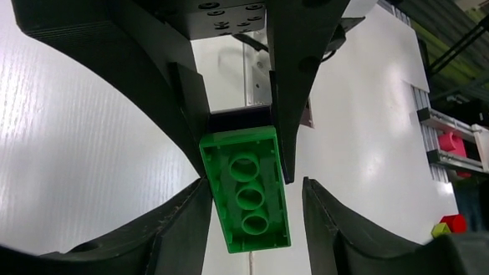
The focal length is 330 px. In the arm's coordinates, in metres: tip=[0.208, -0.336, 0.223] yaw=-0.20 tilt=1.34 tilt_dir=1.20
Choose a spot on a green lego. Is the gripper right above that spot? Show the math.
Green lego: pixel (242, 160)
Spot straight below the gripper: (255, 186)
Offset right in the picture ≈ -0.010 m
Offset up in the picture ≈ 0.009 m
Picture right, in the arm's axes = (cos(yaw), sin(yaw)) = (cos(-0.20), sin(-0.20)) = (0.980, -0.199)
Picture up, in the arm's axes = (-sin(yaw), cos(yaw)) = (0.199, 0.980)
Move = offset right × picture right + offset up × picture up = -0.010 × (0.980, -0.199) + 0.009 × (0.199, 0.980) = (-0.008, 0.011) m
Target = tip + move = (0.208, -0.336) + (-0.008, 0.011) = (0.200, -0.325) m
Length of the move = √((-0.008)² + 0.011²) = 0.014 m
Lined up (within 0.02 m)? 0.014 < 0.02, so yes
